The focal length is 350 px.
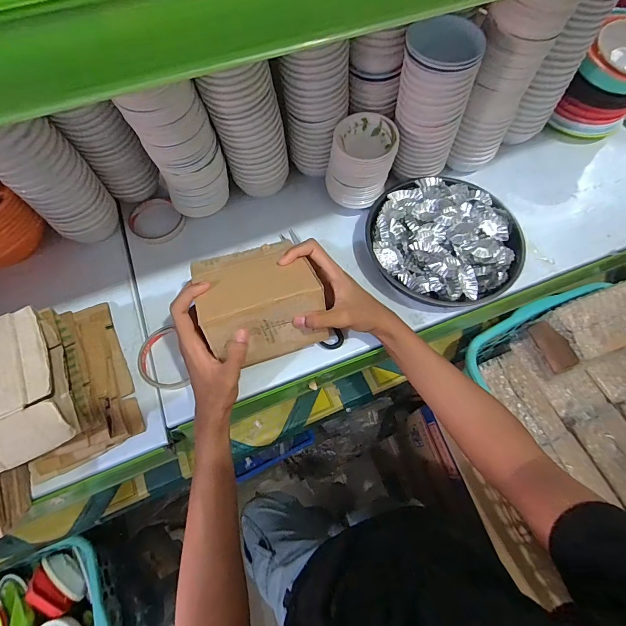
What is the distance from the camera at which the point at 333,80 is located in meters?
0.450

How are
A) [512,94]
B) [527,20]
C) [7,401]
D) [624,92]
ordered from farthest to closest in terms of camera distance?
[624,92]
[512,94]
[527,20]
[7,401]

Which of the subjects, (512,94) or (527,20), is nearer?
(527,20)

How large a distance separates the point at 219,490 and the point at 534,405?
47.1cm

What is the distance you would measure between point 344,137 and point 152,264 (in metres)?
0.335

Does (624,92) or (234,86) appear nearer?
(234,86)

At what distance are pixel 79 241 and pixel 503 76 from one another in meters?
0.619

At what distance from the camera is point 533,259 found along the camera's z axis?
519mm

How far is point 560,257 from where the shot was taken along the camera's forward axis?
0.517m

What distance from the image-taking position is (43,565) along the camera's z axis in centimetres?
57.1

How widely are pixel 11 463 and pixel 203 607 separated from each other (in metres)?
0.223

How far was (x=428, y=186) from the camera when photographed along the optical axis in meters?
0.522

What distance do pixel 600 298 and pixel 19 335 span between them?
73.2 cm

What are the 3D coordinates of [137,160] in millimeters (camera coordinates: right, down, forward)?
(-250, -216, 497)

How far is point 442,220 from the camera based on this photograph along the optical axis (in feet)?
1.611

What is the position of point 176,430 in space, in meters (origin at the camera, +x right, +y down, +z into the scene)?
(-0.163, 0.140, 0.420)

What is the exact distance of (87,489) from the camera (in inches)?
24.48

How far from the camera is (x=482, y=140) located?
1.700 feet

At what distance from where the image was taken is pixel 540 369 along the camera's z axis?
57.1 centimetres

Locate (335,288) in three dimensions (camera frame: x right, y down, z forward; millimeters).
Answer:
(26, -29, 405)

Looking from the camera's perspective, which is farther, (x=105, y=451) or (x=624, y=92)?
(x=624, y=92)

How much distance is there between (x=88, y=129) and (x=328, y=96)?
30.5 cm

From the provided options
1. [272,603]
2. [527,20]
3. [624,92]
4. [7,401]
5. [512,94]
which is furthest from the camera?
[272,603]
